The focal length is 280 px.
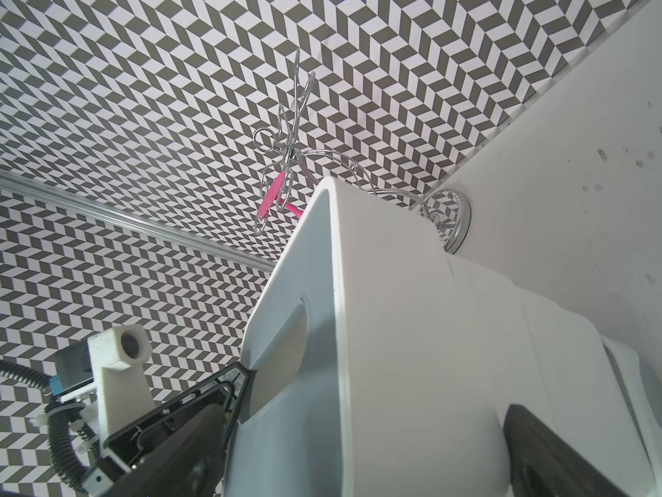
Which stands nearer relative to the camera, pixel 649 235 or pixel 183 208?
pixel 649 235

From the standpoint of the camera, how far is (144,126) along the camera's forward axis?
0.579m

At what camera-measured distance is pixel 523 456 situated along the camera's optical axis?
0.074 m

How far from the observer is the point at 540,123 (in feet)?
1.312

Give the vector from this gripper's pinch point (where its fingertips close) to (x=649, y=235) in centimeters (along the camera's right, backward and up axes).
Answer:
(30.7, -16.8, 6.7)

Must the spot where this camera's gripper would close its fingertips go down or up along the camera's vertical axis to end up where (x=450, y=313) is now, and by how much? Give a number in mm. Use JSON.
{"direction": "up", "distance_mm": 32}

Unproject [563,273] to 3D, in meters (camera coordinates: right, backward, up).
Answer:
(0.278, -0.317, -0.028)

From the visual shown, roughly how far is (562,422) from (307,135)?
1.823 feet

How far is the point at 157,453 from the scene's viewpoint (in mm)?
69

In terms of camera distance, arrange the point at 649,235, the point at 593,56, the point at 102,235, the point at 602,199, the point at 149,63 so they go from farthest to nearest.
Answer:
the point at 102,235 > the point at 149,63 > the point at 593,56 > the point at 602,199 > the point at 649,235

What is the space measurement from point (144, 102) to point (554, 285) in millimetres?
712

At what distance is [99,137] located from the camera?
60.4 centimetres

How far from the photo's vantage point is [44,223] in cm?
72.2

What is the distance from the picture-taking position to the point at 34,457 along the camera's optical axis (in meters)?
0.573

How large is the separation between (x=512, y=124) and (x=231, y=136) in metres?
0.518

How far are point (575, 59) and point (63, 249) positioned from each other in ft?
3.574

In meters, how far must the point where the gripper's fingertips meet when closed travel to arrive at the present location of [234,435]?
0.128

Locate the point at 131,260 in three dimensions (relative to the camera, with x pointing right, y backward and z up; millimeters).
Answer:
(-540, -781, -32)

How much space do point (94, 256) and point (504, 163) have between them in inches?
37.46

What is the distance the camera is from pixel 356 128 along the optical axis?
55.1 centimetres

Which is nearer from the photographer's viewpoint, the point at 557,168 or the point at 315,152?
the point at 557,168

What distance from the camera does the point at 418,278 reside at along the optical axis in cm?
9.4

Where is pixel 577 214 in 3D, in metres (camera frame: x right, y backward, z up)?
(0.299, -0.324, 0.039)

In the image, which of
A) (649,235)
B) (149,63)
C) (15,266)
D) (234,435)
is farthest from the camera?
(15,266)

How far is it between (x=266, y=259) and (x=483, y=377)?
2.928 feet

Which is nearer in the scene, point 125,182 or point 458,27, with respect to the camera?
point 458,27

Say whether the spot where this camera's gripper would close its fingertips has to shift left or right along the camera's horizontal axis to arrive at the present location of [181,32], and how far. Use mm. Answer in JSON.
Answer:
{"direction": "left", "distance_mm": 235}
